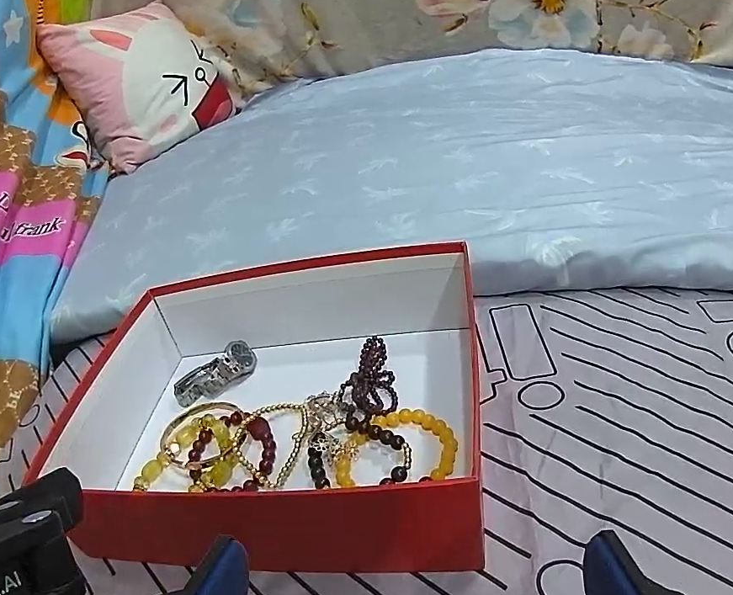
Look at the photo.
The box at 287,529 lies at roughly 7.6 inches from the camera.
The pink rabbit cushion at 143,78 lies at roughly 32.7 inches from the camera.
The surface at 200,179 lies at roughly 26.0 inches from the camera.
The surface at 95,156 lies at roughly 32.0 inches from the camera.
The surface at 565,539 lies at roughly 8.0 inches from the camera.
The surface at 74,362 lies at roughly 16.7 inches from the camera.
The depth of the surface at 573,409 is 10.5 inches.
